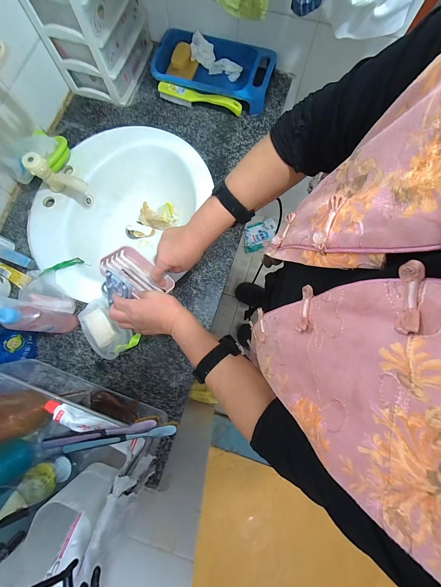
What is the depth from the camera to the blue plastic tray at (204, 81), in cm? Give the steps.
Edges: (154, 51), (269, 84)
Actual size across the line of sight ≈ 33.0 cm
Size in the image = √((269 − 154)² + (84 − 51)²) = 120 px
Focal length ≈ 240 px
Depth = focal length × actual size / size in the image = 240 × 33.0 / 120 = 66.0 cm
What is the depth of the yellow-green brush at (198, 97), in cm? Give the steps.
Edges: (157, 90), (242, 110)
Actual size across the line of sight ≈ 23.6 cm
Size in the image = √((242 − 157)² + (110 − 90)²) = 87 px
Depth = focal length × actual size / size in the image = 240 × 23.6 / 87 = 65.1 cm
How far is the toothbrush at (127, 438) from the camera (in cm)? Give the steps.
Edges: (62, 451), (176, 429)
Actual size across the line of sight ≈ 17.3 cm
Size in the image = √((176 − 62)² + (451 − 429)²) = 116 px
Depth = focal length × actual size / size in the image = 240 × 17.3 / 116 = 35.8 cm
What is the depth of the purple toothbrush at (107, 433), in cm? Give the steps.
Edges: (41, 445), (156, 423)
Actual size across the line of sight ≈ 17.5 cm
Size in the image = √((156 − 41)² + (445 − 423)²) = 117 px
Depth = focal length × actual size / size in the image = 240 × 17.5 / 117 = 35.9 cm
